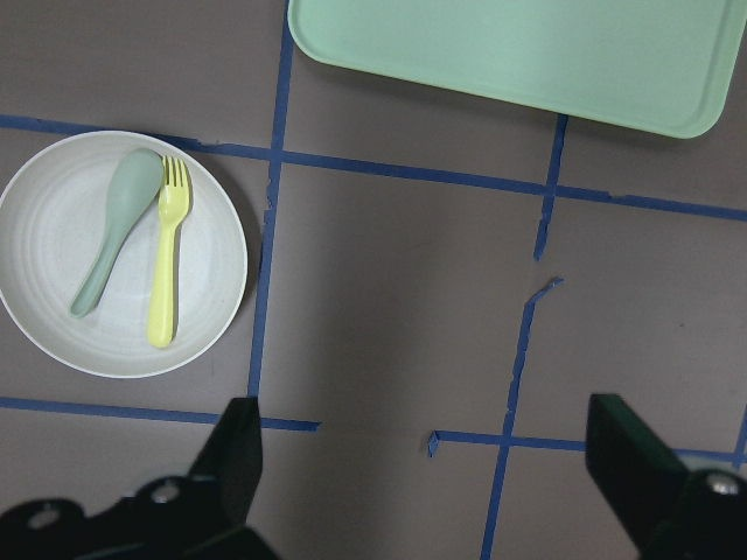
<question>How far is the fork near (175, 201) beyond where the jaws currently end, along the gripper axis? I need it in inches. Just the number.</question>
<answer>11.5</answer>
<question>Report the fork near (175, 201)'s offset above or below the gripper's aim line in the gripper's own frame. I need it in inches.</question>
<answer>1.6 up</answer>
<question>Sideways move to line up with the fork near (175, 201), please. I need it in inches.</question>
<answer>7.3 to the left</answer>
